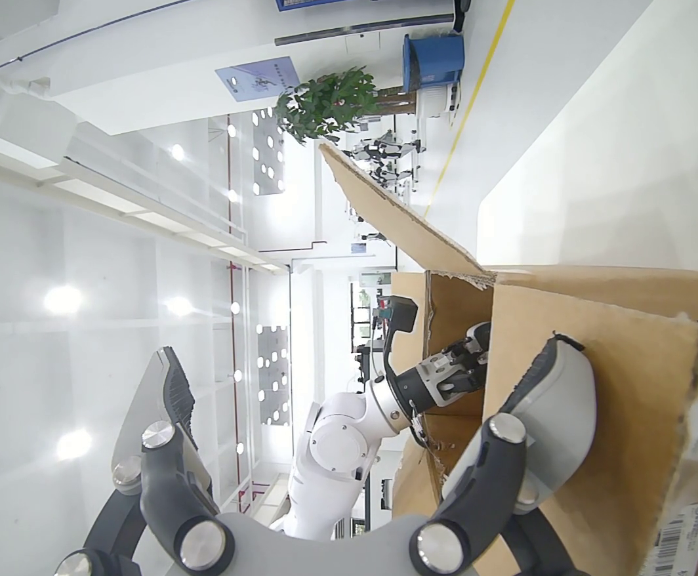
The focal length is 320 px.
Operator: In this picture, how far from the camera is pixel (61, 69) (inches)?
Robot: around 99.3 inches
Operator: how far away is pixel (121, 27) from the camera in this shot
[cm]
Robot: around 243.2 centimetres
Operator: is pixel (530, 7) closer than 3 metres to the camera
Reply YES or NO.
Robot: YES
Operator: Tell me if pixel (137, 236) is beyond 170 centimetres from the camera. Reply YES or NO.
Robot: YES
